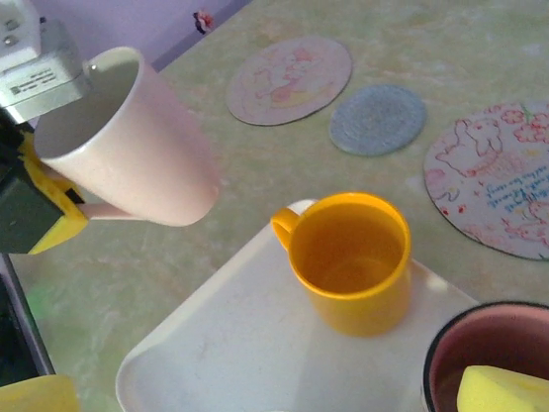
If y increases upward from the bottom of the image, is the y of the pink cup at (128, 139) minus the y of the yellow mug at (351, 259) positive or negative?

positive

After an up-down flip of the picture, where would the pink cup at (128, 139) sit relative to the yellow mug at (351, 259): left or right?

left

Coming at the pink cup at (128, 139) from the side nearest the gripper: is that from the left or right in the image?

right

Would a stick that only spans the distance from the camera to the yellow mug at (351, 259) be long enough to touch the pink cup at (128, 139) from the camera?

yes

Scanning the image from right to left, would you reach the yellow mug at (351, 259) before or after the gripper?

before

